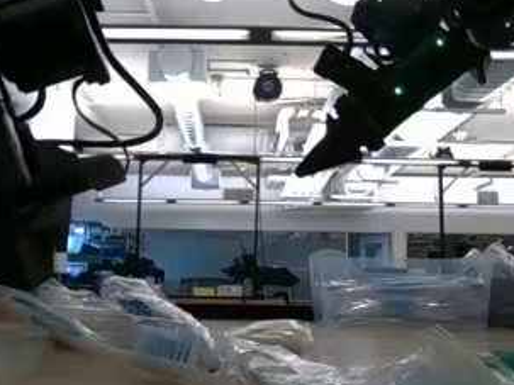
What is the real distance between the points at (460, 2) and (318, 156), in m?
0.199
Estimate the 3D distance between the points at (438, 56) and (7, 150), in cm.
41.2
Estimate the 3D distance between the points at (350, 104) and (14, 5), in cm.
29.3
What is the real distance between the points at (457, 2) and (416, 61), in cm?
6.3
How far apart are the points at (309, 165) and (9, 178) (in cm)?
33.9
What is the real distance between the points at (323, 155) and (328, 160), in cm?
0.8
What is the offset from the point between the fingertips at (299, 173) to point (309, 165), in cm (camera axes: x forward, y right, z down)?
-1.3, 1.0, -0.8
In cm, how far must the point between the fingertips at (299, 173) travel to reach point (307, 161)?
2.0
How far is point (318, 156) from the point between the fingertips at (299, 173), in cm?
3.2
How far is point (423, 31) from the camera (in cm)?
58.3
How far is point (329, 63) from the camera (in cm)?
55.5
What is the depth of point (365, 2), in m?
0.595
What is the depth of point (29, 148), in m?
0.399
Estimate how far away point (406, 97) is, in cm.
56.0
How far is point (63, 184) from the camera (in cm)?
33.3
